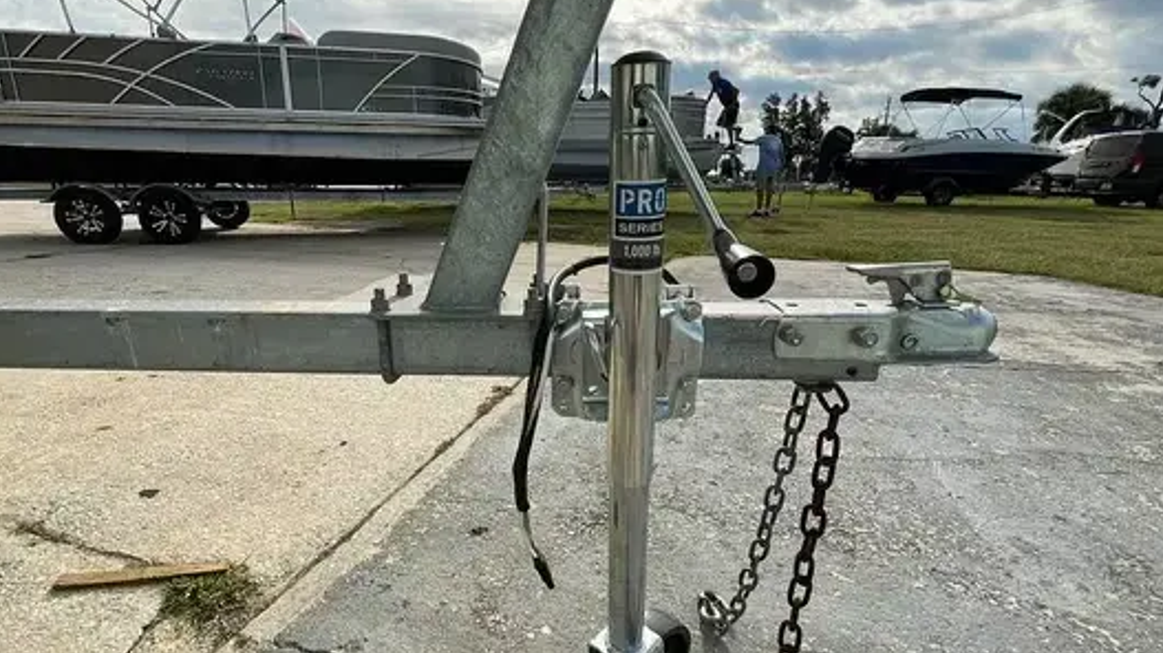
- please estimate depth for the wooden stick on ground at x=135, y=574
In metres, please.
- ~1.884 m.
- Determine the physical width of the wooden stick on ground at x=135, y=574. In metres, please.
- ~0.035 m.
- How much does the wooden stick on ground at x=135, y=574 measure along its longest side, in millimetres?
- ~403 mm.
